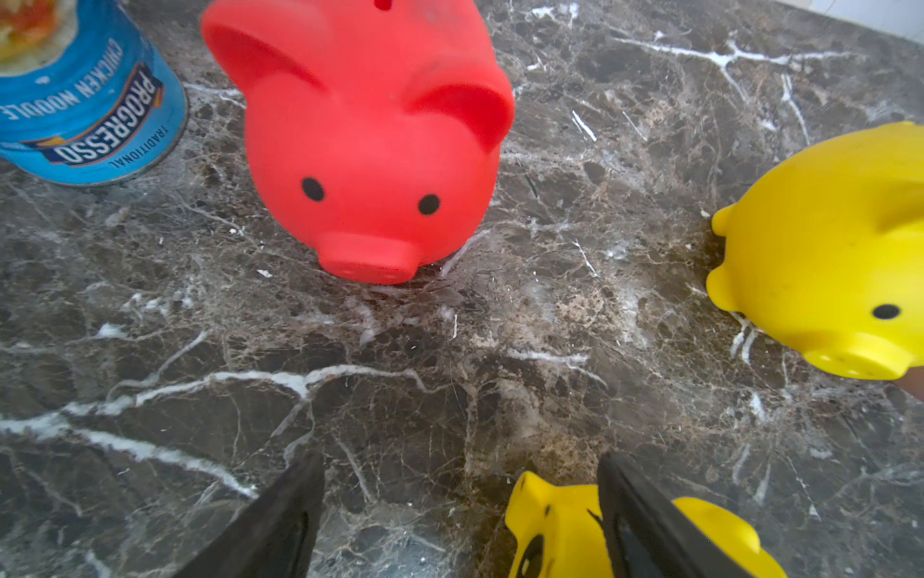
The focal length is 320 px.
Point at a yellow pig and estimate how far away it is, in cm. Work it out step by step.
Location: (819, 271)
Edge pixels: (815, 145), (815, 365)
Span in the image = 365 − 145 = 220 px
Actual span ≈ 10.7 cm
Depth = focal length × actual span / span in the image = 320 × 10.7 / 220 = 15.6 cm
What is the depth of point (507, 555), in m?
0.15
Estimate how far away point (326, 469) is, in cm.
15.2
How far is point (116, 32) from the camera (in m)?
0.14
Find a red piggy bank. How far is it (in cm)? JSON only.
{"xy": [373, 85], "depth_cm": 9.0}
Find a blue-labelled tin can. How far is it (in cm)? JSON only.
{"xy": [91, 91], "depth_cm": 13.6}
